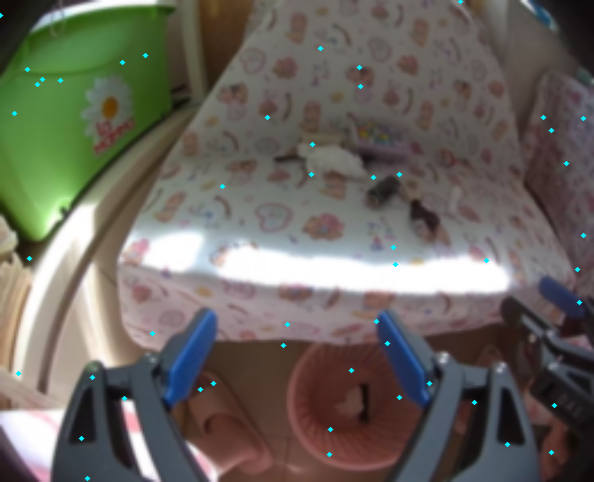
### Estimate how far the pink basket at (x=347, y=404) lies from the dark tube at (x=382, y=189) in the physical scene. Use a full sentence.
Taking depth into account, the dark tube at (x=382, y=189) and the pink basket at (x=347, y=404) are 464 millimetres apart.

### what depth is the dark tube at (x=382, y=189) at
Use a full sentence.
The dark tube at (x=382, y=189) appears at a camera distance of 195 millimetres.

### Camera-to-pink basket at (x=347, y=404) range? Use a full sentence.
The range from the camera to the pink basket at (x=347, y=404) is 415 millimetres.

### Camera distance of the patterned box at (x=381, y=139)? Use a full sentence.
The patterned box at (x=381, y=139) appears at a camera distance of 236 millimetres.

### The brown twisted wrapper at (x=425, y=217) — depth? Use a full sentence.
The range from the camera to the brown twisted wrapper at (x=425, y=217) is 176 millimetres.

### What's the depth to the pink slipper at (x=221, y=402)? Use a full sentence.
The distance from the camera to the pink slipper at (x=221, y=402) is 380 millimetres.

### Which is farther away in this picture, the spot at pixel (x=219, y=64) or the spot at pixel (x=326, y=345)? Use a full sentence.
Comparing how far the spot at pixel (x=219, y=64) and the spot at pixel (x=326, y=345) are from the camera, the farther is the spot at pixel (x=219, y=64).

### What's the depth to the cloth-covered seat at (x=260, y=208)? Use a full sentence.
The distance from the camera to the cloth-covered seat at (x=260, y=208) comes out to 199 millimetres.

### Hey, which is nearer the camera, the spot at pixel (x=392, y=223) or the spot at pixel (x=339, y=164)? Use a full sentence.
Between the spot at pixel (x=392, y=223) and the spot at pixel (x=339, y=164), the one more in the foreground is the spot at pixel (x=392, y=223).

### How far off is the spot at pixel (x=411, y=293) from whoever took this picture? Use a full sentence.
The camera is separated from the spot at pixel (x=411, y=293) by 147 millimetres.

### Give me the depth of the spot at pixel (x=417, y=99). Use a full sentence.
The spot at pixel (x=417, y=99) has a depth from the camera of 234 millimetres.

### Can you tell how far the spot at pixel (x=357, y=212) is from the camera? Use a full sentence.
Along the camera's viewing axis, the spot at pixel (x=357, y=212) is 194 millimetres out.

